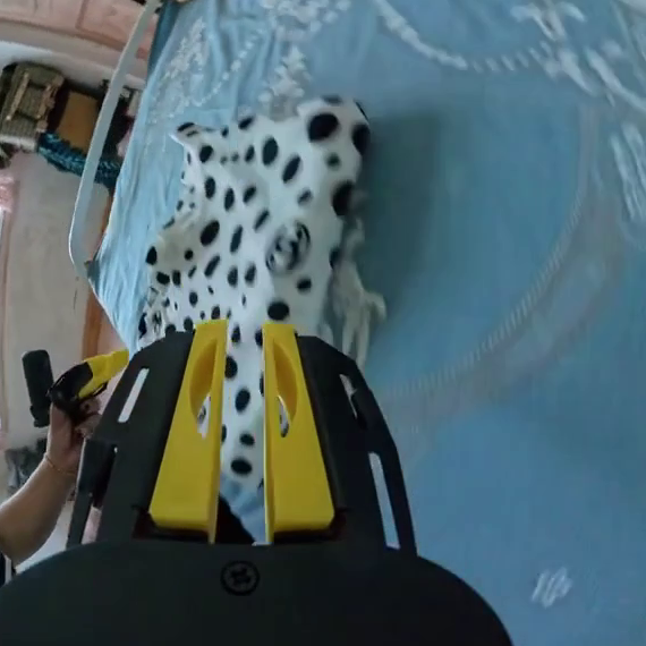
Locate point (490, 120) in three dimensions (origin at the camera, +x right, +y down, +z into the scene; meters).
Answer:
(0.130, -0.142, 0.193)

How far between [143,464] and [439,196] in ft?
0.790

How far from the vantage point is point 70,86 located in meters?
1.462

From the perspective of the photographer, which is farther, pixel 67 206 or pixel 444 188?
pixel 67 206

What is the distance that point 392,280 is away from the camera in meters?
0.242

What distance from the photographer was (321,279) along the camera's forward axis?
10.11 inches

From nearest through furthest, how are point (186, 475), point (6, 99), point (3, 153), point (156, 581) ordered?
point (156, 581)
point (186, 475)
point (6, 99)
point (3, 153)

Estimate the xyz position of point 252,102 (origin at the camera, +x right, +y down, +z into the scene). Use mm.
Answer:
(-80, -303, 368)

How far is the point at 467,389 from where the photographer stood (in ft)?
0.661

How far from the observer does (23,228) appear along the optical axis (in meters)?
2.069

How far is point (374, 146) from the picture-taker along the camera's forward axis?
255 mm

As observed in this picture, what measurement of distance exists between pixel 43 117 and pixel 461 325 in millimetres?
2626

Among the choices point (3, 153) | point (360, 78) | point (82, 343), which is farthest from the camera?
point (82, 343)

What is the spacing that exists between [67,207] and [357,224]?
11.284 feet

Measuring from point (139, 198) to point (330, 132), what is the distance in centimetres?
57.8

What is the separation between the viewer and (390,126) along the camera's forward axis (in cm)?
24.5

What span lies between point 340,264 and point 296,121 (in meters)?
0.127

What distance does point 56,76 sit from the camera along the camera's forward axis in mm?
1239

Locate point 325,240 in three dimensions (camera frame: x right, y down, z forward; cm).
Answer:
(0.4, -6.4, 24.6)

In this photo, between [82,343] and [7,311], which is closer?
[7,311]

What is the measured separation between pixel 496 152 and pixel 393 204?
89 millimetres

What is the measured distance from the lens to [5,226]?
1.919 m

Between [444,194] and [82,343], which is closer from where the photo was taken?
[444,194]
